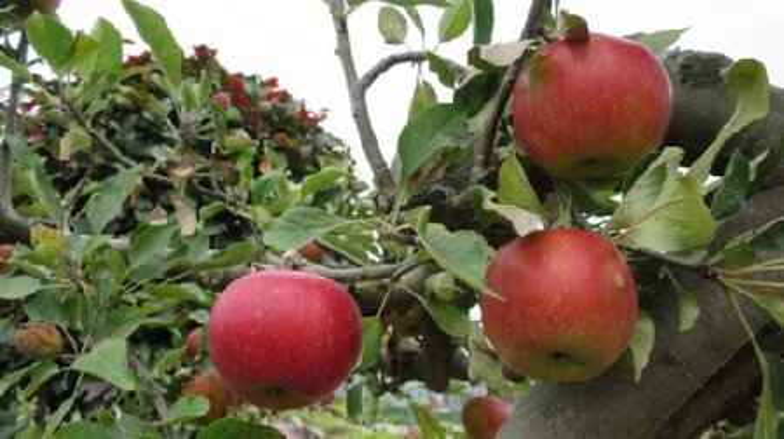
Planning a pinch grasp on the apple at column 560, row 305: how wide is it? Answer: about 8.0 cm
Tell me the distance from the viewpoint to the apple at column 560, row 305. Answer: about 74.6 cm
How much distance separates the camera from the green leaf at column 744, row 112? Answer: about 78.6 cm
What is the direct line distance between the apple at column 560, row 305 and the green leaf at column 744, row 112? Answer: about 15.0 cm
